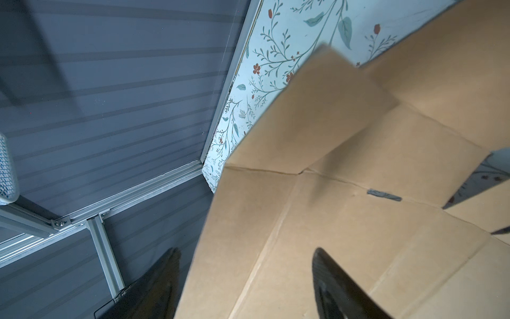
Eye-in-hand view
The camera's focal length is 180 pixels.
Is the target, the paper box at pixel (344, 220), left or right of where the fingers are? For alignment with the paper box at pixel (344, 220), the direction of travel is right.
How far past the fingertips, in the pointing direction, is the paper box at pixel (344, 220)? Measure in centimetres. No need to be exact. Ignoring sideways offset, the paper box at pixel (344, 220) is ahead of the fingertips along the gripper's pointing direction by 4 centimetres.
